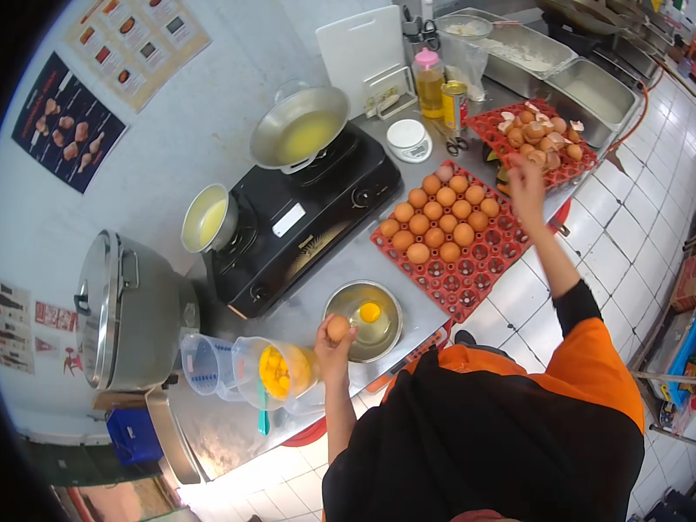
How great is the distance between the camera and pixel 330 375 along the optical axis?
0.445m

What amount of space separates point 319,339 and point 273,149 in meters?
0.477

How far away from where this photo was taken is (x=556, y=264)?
352 mm

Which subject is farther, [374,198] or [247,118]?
[247,118]

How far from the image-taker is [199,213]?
2.206 ft

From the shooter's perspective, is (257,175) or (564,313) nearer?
(564,313)

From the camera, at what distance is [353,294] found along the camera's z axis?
0.594 meters

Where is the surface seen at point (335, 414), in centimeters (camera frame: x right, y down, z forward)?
(-3.2, 27.7, 42.6)

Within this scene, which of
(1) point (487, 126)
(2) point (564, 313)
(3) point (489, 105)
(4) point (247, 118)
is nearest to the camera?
(2) point (564, 313)

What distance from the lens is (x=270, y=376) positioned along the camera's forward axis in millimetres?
552

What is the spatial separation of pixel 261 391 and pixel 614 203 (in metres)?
2.078

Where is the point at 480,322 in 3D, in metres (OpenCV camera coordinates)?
(0.700, 0.337, 1.279)

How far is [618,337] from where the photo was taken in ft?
2.807

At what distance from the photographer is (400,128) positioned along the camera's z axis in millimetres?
685

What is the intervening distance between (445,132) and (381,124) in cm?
21.2

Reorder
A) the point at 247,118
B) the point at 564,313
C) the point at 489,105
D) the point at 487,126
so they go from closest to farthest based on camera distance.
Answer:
the point at 564,313
the point at 487,126
the point at 489,105
the point at 247,118

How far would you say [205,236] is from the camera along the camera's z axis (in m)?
0.688

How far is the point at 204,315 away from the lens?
822 millimetres

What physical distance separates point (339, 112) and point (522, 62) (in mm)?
799

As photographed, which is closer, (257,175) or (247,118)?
(257,175)

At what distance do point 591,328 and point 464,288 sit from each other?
0.932 feet

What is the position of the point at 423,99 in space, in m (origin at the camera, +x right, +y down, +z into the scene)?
(0.203, -0.470, 0.647)

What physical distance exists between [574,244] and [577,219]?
0.172 metres
